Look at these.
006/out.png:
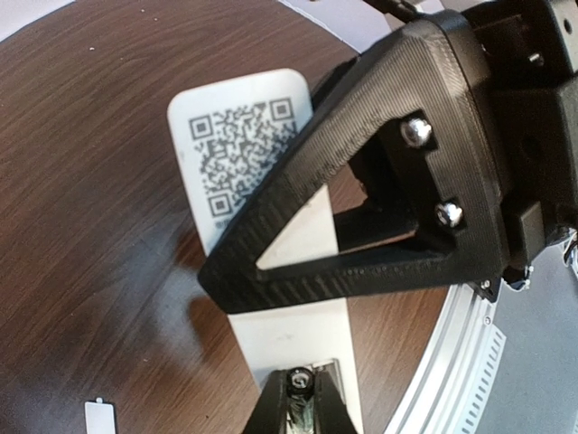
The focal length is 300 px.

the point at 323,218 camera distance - 7.8 centimetres.
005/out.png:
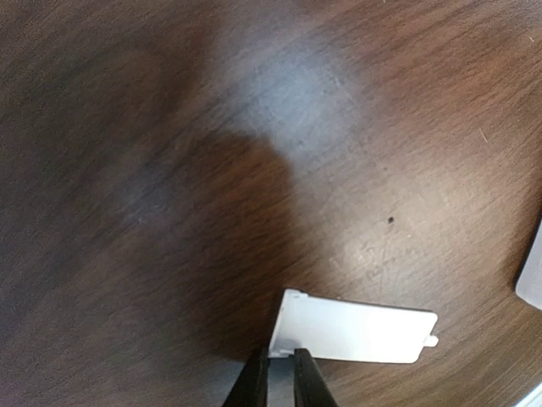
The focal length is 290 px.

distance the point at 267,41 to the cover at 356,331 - 10.0 centimetres.
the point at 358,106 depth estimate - 7.9 centimetres.
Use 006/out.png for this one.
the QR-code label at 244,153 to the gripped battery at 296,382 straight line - 7.0 centimetres.
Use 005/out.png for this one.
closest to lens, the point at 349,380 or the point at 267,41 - The point at 267,41.
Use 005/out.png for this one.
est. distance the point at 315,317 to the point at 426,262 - 4.3 centimetres.
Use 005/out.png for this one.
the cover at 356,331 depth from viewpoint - 9.3 centimetres.
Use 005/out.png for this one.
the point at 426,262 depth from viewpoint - 9.0 centimetres.
